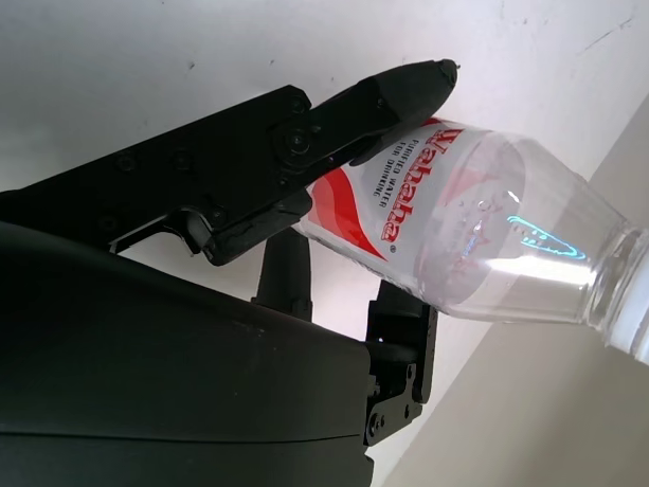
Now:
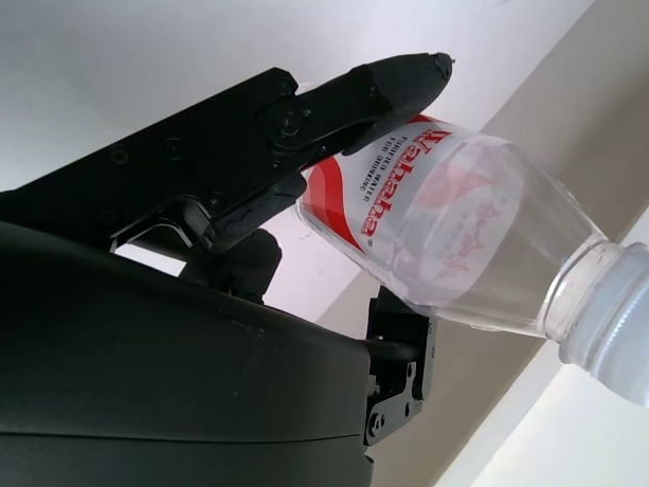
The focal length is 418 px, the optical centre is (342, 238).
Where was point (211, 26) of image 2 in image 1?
hidden
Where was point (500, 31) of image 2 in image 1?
[590, 80]
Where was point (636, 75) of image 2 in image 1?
out of view
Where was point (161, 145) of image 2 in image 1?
on the gripper
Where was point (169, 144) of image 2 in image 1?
on the gripper
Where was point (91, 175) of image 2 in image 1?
on the gripper
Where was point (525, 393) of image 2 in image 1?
out of view
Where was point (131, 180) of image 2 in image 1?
on the gripper
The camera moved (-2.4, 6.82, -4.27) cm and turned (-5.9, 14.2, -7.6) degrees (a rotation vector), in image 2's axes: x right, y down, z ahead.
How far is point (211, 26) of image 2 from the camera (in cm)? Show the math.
Match in image 1: hidden, so can't triangulate
Depth by eye ≈ 22.6 cm
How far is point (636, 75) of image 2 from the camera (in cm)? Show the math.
Match in image 1: out of view, so can't triangulate
Depth by eye ≈ 85.7 cm
